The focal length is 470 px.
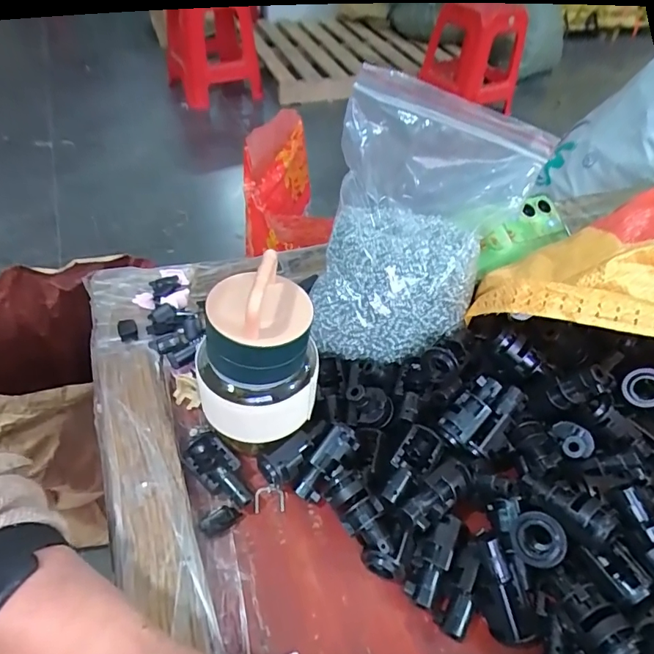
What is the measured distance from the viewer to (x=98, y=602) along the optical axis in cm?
19.4

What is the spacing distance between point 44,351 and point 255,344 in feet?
2.100

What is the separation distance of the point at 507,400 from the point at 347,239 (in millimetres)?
156

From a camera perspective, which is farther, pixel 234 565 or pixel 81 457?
pixel 81 457

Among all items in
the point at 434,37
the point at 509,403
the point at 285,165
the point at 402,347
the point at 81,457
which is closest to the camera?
the point at 509,403

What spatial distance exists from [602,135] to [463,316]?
720 mm

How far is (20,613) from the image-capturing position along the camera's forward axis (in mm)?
185

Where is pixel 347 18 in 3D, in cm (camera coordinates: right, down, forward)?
(9.5, -144.7, 219.2)

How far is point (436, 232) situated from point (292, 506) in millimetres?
216

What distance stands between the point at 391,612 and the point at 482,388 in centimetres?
14.6

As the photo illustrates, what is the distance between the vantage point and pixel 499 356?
1.081 ft

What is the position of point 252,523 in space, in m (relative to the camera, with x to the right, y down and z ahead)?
(-0.047, 0.124, 0.294)

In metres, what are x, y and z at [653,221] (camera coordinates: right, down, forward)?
(0.271, -0.087, 0.387)

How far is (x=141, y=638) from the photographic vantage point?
185mm

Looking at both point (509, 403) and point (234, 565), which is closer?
point (234, 565)

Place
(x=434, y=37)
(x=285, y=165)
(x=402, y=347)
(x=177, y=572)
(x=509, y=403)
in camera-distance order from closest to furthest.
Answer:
(x=177, y=572)
(x=509, y=403)
(x=402, y=347)
(x=285, y=165)
(x=434, y=37)

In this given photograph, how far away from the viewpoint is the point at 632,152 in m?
0.801

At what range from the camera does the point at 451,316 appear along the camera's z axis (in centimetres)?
33.6

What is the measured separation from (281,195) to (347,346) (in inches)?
16.17

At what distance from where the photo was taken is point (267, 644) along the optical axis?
0.826 ft

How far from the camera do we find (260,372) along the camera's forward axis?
0.260 meters

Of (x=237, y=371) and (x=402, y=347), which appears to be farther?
(x=402, y=347)

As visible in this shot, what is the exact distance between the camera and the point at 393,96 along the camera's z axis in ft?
0.988
